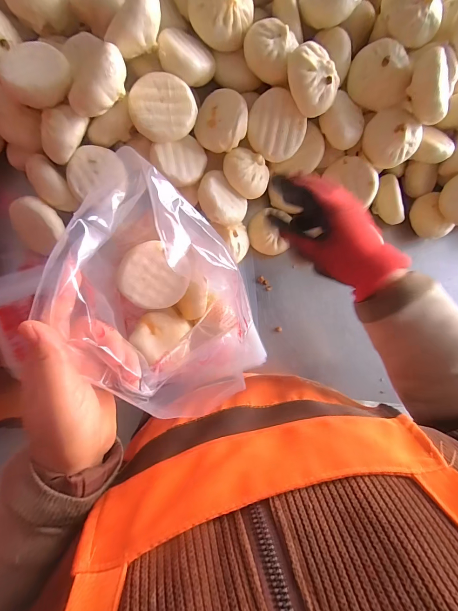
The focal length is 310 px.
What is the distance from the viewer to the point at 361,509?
157 millimetres

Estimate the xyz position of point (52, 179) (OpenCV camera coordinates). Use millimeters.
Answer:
(-227, -162, 395)

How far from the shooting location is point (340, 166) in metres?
0.442

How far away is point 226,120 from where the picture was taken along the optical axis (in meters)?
0.389

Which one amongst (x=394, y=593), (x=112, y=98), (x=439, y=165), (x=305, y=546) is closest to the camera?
(x=394, y=593)

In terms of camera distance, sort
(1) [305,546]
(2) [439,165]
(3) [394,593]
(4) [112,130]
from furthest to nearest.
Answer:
(2) [439,165] > (4) [112,130] > (1) [305,546] > (3) [394,593]

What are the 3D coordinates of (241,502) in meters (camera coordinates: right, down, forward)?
(0.007, 0.106, 0.165)

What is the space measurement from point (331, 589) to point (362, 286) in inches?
9.07

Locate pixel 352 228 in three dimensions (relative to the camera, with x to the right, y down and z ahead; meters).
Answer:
(0.119, -0.074, 0.296)

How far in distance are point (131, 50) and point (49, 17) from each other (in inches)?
5.02

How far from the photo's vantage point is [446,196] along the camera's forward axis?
1.567 ft

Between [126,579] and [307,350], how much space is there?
1.295 ft

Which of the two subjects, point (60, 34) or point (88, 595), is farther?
point (60, 34)

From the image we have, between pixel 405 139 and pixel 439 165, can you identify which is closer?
pixel 405 139

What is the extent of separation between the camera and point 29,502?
0.579 ft

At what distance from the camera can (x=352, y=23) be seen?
0.409 m

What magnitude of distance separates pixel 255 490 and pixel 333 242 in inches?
9.06

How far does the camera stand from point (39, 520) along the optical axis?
0.176m

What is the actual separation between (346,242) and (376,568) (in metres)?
0.245

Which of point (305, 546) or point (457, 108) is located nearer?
point (305, 546)

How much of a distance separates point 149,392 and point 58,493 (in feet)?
0.279

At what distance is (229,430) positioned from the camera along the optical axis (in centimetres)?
22.0

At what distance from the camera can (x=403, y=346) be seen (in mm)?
293
